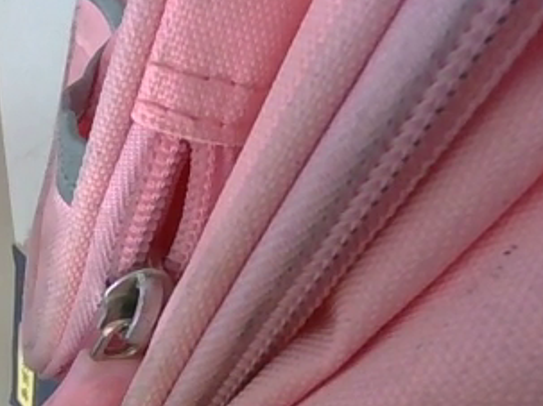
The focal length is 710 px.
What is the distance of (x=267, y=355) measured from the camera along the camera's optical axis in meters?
0.079

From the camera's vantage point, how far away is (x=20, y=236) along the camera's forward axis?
616 mm

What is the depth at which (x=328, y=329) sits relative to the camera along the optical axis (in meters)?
0.074

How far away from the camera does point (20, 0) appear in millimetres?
537

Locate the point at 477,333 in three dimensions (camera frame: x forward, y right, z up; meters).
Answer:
(0.066, 0.019, -0.012)

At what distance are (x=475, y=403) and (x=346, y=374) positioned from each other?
1.3cm

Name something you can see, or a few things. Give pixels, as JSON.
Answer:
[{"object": "zip", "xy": [450, 83]}]

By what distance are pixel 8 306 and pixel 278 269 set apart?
0.650 meters

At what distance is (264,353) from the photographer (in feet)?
0.255

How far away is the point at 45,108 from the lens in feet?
1.719

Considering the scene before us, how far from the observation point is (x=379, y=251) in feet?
0.242

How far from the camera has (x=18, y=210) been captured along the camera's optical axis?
606 millimetres

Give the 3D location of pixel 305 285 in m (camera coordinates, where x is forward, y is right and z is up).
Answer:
(0.075, 0.003, -0.009)

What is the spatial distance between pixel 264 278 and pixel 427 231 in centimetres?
1.7
